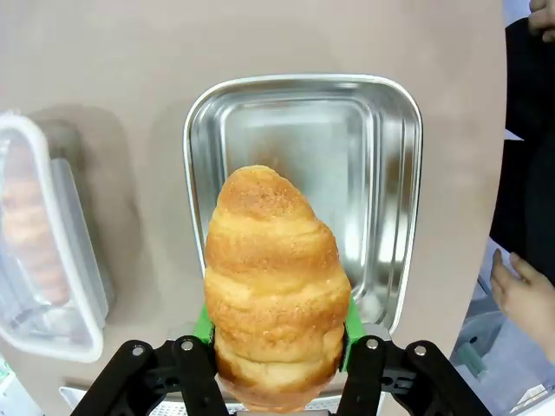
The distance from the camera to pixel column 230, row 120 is 20.1 cm.
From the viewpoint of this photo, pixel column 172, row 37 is 17.9 cm away.
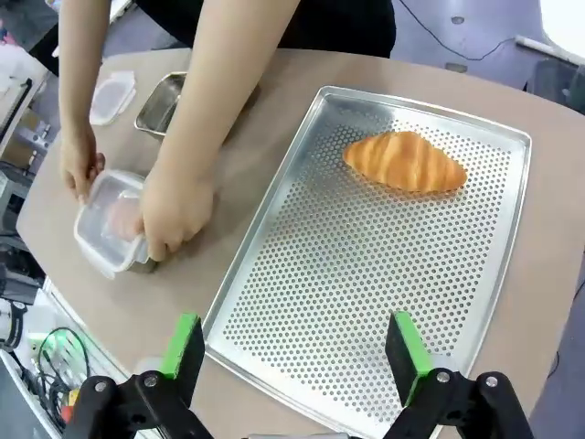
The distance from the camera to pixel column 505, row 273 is 32.7 cm.
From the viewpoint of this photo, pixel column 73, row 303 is 45.5 cm away.
